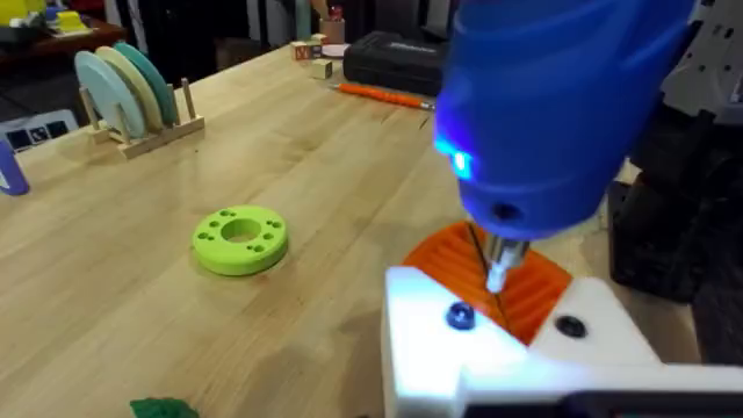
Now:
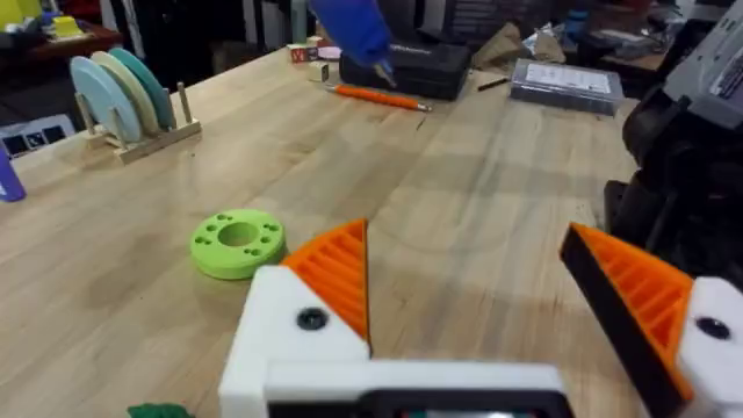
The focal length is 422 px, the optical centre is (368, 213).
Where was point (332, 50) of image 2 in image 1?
[336, 48]
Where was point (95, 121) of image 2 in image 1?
[99, 116]
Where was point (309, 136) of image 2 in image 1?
[312, 133]
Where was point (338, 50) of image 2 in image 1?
[342, 48]
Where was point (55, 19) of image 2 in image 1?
[59, 13]
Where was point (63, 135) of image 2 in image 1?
[66, 130]
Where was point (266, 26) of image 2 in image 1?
[270, 23]
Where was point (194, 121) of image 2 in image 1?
[198, 117]
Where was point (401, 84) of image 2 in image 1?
[405, 82]
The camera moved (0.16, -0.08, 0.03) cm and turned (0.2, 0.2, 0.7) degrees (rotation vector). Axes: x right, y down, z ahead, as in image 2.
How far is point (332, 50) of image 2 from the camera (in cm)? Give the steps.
Match in image 1: (336, 48)
Lens distortion: small
With the camera's turn undone = (336, 48) rotated by (-0.2, -0.2, -0.7) degrees = (333, 50)
Parallax in x = 333 - 332 = 1 px, too small to triangulate
Estimated depth ~ 95.1 cm
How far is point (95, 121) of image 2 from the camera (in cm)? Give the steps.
Match in image 1: (99, 116)
Lens distortion: small
With the camera's turn undone = (99, 116) rotated by (-0.2, -0.2, -0.7) degrees = (96, 121)
Parallax in x = 96 - 95 = 1 px, too small to triangulate
Estimated depth ~ 57.7 cm
